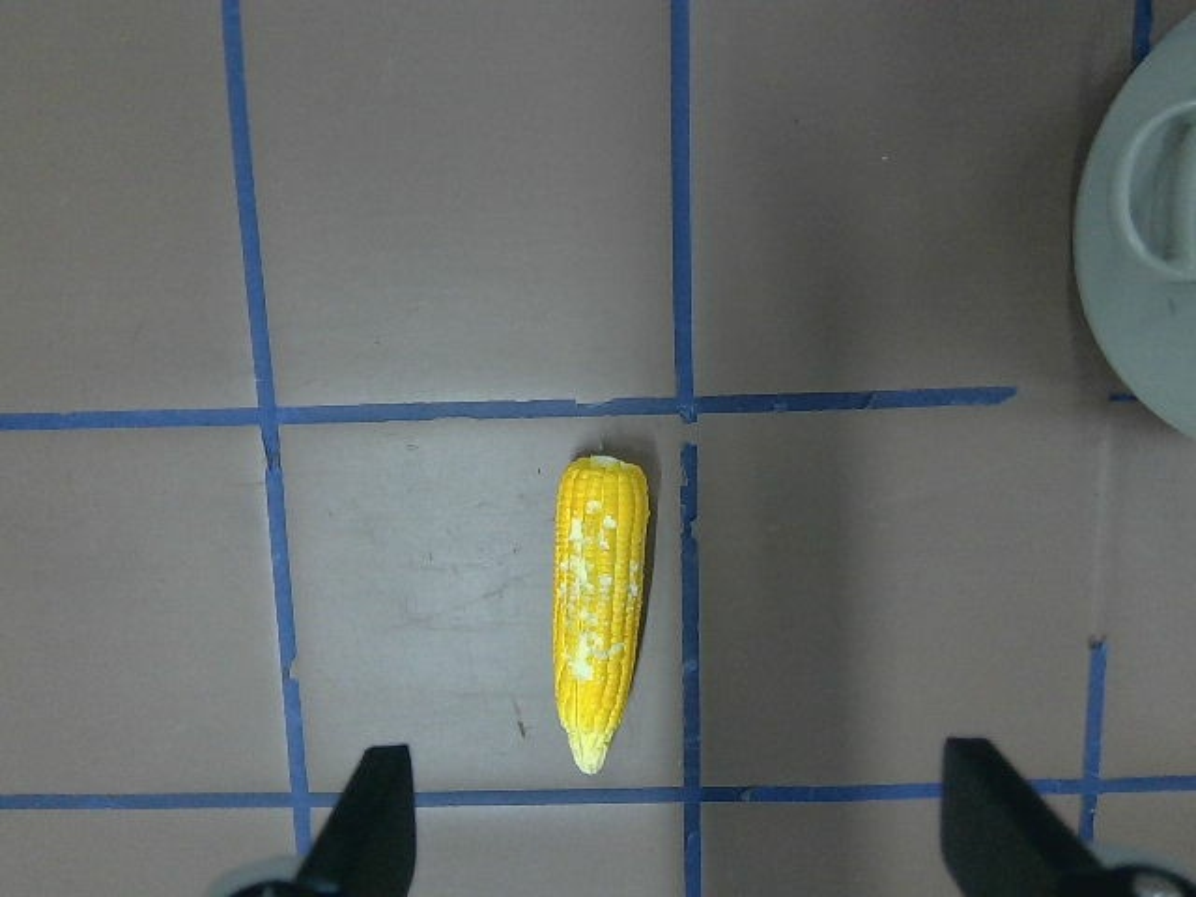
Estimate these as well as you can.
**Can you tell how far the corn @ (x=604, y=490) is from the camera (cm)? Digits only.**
45

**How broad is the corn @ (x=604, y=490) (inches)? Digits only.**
2

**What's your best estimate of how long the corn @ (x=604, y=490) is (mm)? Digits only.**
174

